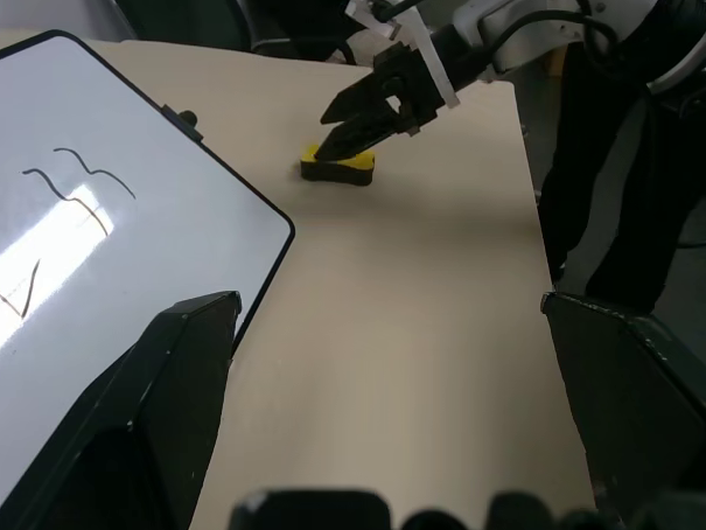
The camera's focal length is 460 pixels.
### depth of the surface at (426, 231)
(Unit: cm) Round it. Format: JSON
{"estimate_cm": 38}

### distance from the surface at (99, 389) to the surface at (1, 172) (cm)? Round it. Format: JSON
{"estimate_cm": 22}

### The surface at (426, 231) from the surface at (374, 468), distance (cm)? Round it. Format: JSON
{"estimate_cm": 20}

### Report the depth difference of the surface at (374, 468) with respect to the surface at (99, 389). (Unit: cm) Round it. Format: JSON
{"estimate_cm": 17}

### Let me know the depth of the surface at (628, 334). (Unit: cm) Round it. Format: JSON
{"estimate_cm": 7}

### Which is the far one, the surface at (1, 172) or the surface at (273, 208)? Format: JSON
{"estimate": "surface at (273, 208)"}

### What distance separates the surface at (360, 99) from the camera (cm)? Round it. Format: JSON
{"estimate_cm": 35}

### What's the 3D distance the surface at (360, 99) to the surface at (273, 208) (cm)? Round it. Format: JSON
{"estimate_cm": 10}

